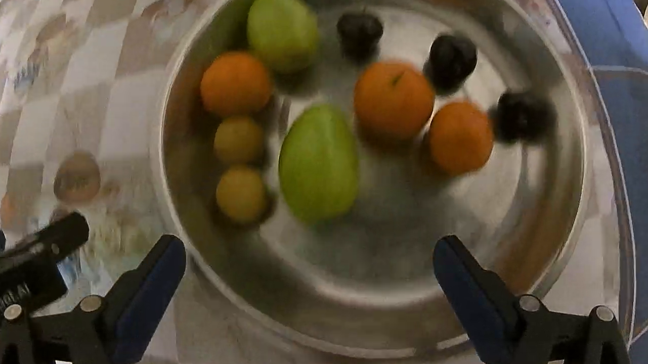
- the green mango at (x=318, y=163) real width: 3.4 centimeters
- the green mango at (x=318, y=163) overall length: 4.9 centimeters
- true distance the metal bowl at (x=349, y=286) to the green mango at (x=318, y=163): 6.4 centimeters
